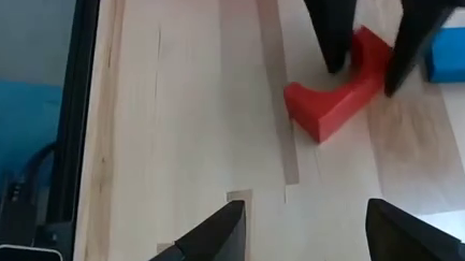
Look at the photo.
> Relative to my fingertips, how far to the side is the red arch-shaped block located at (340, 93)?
right 2.6 cm
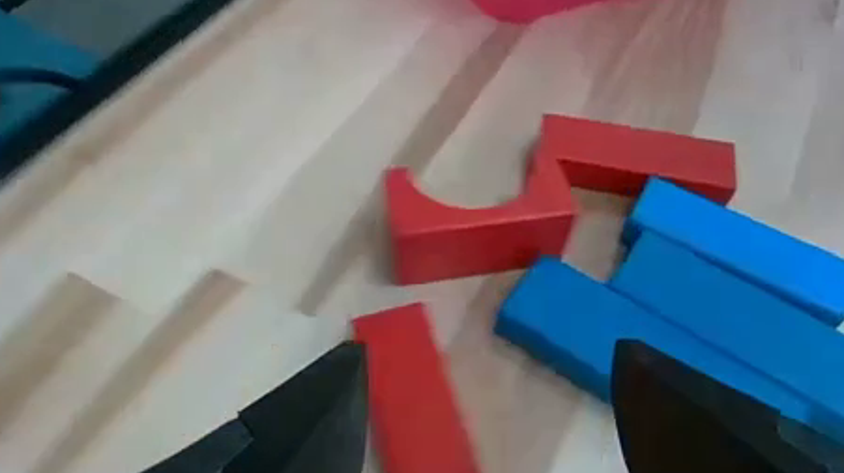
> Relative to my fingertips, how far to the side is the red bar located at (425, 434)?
left 1.3 cm
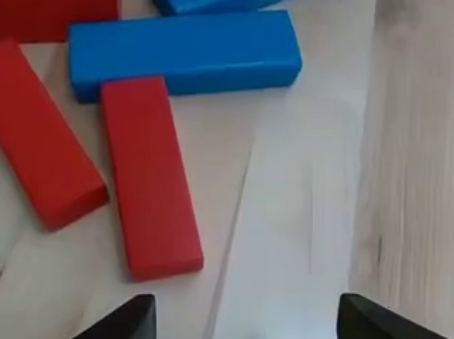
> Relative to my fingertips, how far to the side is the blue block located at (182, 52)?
left 2.0 cm
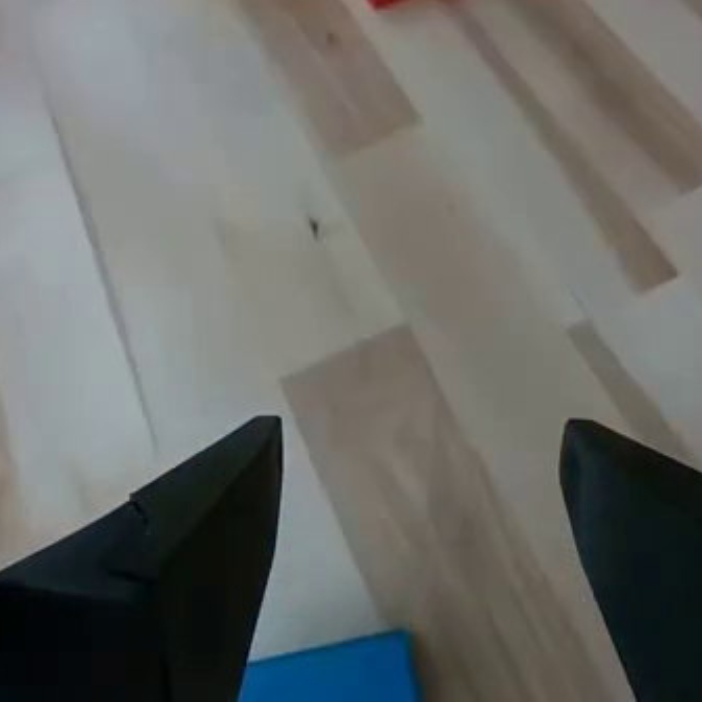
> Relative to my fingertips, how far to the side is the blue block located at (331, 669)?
left 1.9 cm
